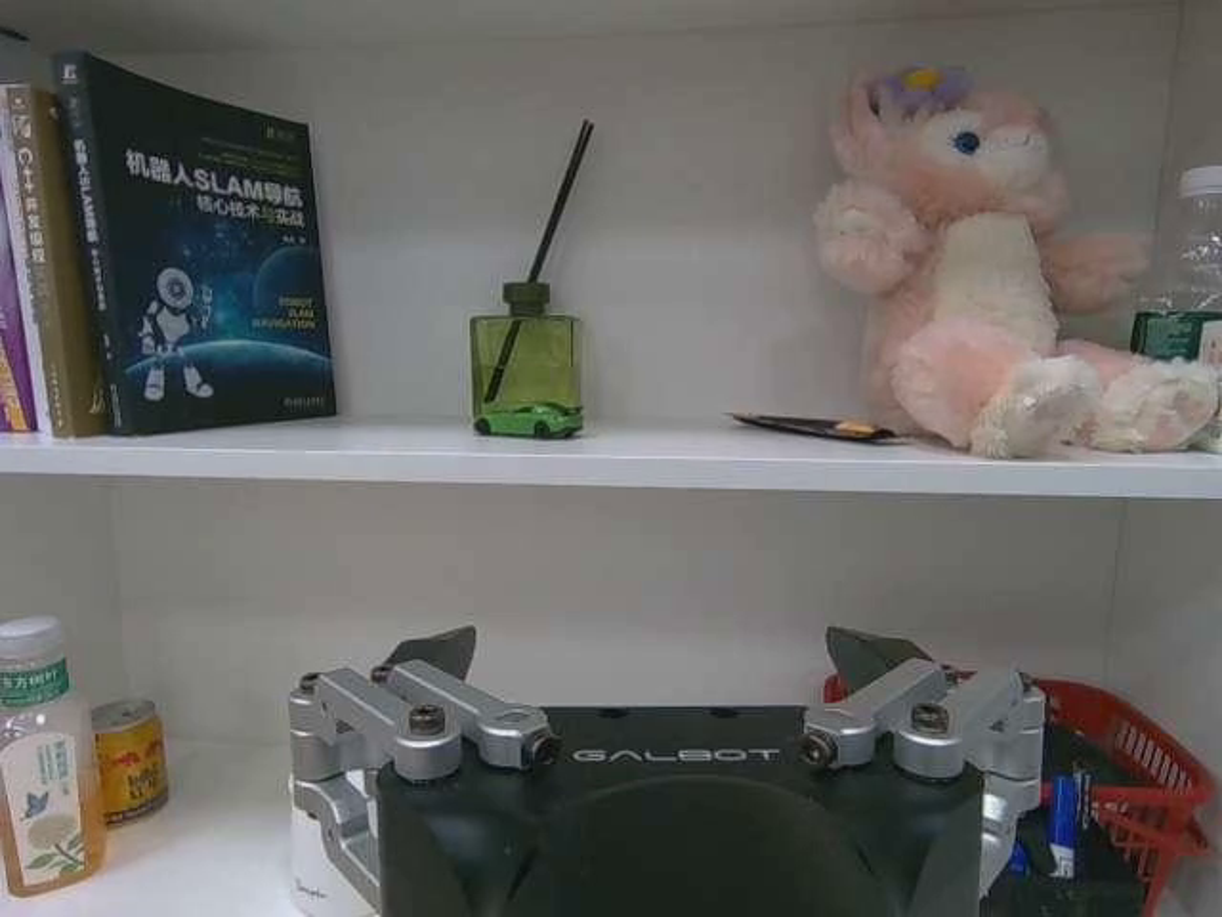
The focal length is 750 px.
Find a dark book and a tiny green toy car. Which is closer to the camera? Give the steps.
Dark book: pixel (197, 211), depth: about 56.9 cm
Tiny green toy car: pixel (545, 421), depth: about 50.6 cm
Compare the depths: 50.6 < 56.9
Closer to the camera: tiny green toy car
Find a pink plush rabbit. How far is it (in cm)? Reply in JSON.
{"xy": [940, 224], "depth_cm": 51.4}
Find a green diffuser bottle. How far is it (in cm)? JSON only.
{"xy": [527, 348], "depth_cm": 63.2}
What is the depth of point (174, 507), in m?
0.739
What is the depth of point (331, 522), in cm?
72.1
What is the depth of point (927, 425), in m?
0.469
